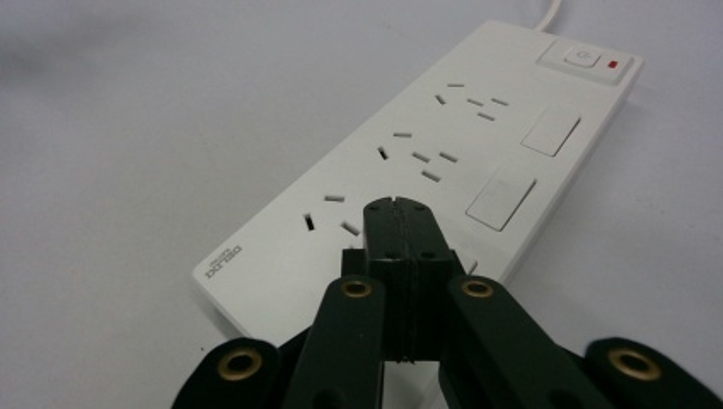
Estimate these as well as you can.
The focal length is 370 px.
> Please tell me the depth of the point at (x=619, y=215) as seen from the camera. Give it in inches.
Approximately 6.0 in.
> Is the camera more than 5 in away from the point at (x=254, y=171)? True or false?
True.
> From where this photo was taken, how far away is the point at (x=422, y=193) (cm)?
Approximately 13.8 cm.
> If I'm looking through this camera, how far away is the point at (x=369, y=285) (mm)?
Approximately 72 mm.
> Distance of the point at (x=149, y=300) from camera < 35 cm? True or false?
True.
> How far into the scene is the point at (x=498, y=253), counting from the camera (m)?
Approximately 0.120 m.
